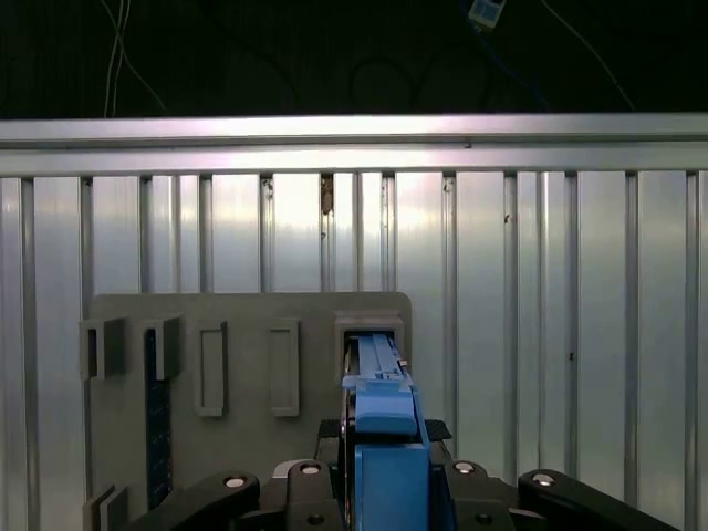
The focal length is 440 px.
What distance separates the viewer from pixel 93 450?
0.290 m

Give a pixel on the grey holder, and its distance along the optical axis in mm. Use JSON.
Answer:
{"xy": [245, 333], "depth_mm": 280}

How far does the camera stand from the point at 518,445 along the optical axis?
0.290m

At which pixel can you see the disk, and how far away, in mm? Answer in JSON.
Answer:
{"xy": [382, 413], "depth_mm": 129}

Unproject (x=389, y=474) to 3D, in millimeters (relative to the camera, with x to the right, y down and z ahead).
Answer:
(11, 58, 124)

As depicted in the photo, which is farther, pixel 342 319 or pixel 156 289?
pixel 156 289

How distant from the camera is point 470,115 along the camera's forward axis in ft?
0.939

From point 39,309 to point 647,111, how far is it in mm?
1353

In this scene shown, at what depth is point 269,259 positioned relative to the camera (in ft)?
0.959

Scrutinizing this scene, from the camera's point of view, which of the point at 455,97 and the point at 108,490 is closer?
the point at 108,490

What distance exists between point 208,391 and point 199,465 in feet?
0.172

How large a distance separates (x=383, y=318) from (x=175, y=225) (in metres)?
0.152

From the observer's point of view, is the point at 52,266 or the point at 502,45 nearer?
the point at 52,266

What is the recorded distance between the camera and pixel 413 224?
290mm

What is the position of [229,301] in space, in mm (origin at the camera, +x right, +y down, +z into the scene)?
(-78, 20, 281)

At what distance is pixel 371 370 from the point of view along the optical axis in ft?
0.554

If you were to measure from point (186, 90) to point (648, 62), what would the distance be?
47.34 inches

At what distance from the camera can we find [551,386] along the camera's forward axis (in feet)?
0.951

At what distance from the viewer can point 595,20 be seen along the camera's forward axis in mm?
1115
